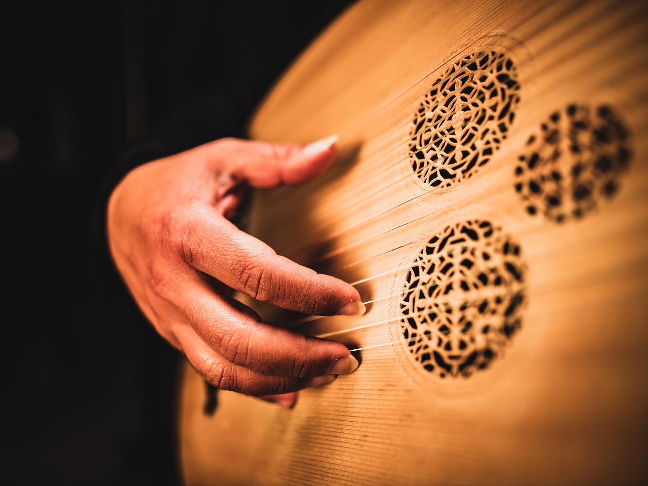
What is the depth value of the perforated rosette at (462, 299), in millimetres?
184 millimetres.
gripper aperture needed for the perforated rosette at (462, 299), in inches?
2.9 inches.
